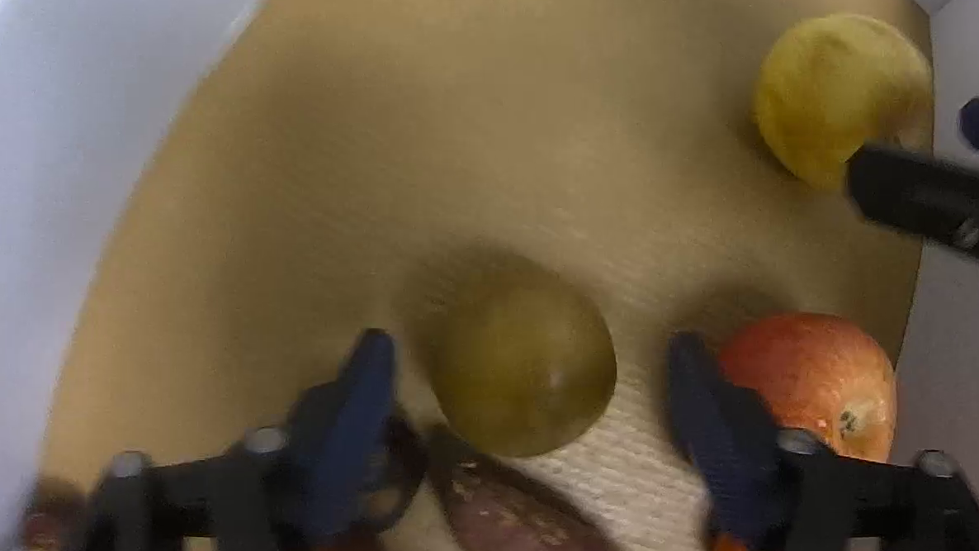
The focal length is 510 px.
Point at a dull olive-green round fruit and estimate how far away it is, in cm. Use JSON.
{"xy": [523, 374], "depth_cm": 10.9}
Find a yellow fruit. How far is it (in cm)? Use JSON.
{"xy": [839, 83], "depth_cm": 12.6}
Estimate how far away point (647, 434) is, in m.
0.148
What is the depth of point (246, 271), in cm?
13.7
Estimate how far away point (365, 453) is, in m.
0.084
